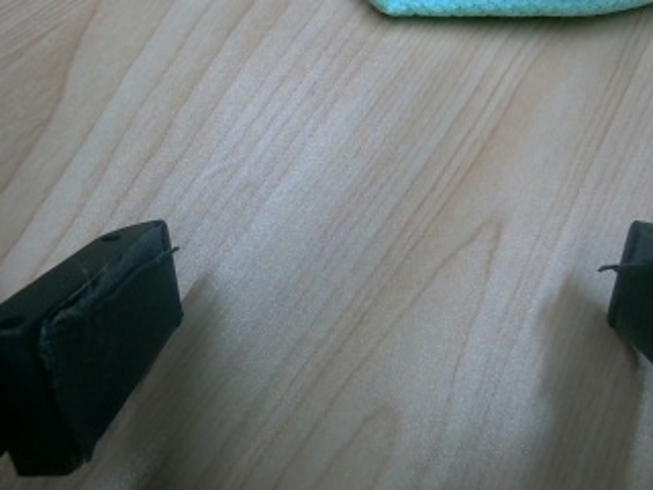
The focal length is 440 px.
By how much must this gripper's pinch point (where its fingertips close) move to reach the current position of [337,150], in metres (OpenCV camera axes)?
(-0.016, -0.026, 0.002)

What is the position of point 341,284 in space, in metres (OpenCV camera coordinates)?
(0.004, 0.009, 0.099)

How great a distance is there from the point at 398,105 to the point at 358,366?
0.225 feet

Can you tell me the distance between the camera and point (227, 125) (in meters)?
0.117

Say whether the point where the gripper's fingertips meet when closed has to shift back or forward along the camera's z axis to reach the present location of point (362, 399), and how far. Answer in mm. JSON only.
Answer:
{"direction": "back", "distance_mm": 21}

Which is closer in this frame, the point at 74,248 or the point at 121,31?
the point at 74,248

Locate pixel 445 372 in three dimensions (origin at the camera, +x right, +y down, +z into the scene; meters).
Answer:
(0.025, 0.026, 0.090)

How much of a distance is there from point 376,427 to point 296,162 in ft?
0.211

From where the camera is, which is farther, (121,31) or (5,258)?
(121,31)

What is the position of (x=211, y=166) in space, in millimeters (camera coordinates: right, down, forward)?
(-28, -20, 113)

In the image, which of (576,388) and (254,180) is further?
(254,180)

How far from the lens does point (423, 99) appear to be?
11.7 centimetres

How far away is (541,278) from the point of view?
0.096 meters

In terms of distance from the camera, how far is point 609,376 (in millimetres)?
87

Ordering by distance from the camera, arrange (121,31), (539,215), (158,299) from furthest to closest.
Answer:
1. (121,31)
2. (539,215)
3. (158,299)

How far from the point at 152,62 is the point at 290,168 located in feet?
0.176

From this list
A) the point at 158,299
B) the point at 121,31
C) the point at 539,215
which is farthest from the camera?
the point at 121,31

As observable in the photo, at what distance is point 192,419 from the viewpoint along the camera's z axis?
0.090 metres

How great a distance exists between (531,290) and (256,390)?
0.207ft

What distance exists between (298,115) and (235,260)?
0.042m

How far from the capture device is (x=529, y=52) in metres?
0.122

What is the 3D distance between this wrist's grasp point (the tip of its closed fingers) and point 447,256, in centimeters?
1.4

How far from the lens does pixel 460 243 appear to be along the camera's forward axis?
0.101 meters

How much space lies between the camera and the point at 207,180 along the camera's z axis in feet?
0.365

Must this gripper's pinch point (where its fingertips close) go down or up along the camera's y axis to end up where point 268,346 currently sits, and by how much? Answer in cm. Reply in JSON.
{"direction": "down", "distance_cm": 1.9}

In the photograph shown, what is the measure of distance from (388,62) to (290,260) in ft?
0.209

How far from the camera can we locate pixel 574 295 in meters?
0.094
